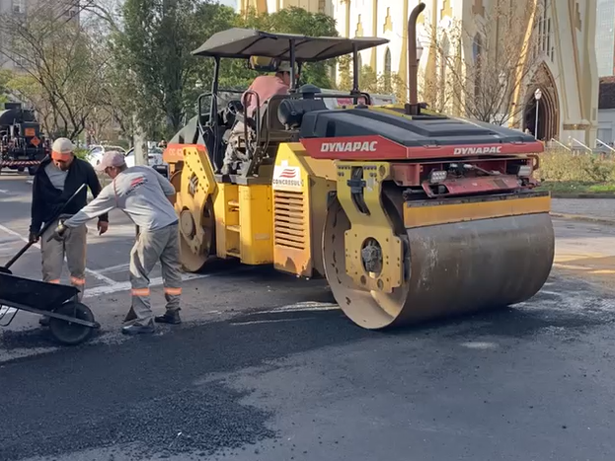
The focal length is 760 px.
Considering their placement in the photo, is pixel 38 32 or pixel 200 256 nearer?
pixel 200 256

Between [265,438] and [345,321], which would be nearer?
[265,438]

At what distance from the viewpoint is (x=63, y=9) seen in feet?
85.5

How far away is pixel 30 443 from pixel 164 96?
50.0ft

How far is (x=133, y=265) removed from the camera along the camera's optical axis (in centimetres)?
666

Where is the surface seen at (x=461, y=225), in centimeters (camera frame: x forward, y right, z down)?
(620, 126, -4)

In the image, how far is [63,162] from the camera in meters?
7.01

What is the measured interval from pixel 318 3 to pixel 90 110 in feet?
72.2

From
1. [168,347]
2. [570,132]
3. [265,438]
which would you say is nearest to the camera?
[265,438]

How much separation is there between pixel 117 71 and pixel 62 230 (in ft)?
44.3

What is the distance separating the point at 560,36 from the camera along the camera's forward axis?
4008cm

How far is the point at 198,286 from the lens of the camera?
8628mm

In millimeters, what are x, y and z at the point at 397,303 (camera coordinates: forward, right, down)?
(6239, 740, 602)

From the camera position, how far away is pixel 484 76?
20.7 meters

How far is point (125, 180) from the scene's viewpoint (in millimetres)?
6679

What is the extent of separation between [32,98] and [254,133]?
35.0 m

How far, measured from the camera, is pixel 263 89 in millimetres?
8074

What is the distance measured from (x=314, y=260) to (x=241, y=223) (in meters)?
1.22

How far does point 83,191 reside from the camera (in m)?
7.12

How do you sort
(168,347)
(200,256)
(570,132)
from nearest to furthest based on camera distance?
(168,347) < (200,256) < (570,132)

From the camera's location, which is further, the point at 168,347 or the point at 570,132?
the point at 570,132

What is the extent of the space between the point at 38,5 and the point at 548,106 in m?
26.6

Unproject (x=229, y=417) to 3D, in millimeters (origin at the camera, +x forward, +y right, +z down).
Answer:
(4687, -484, 1158)
